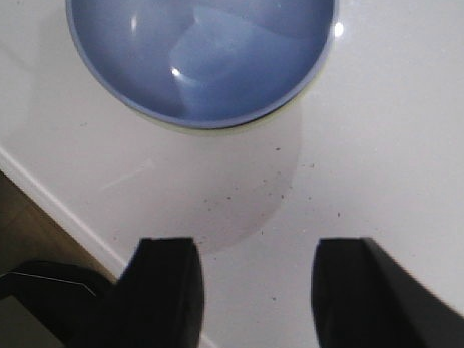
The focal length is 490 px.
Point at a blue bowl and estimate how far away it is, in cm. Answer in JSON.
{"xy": [200, 21], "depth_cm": 32.0}
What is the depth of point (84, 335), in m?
0.08
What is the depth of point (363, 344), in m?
0.08
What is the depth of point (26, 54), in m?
0.33
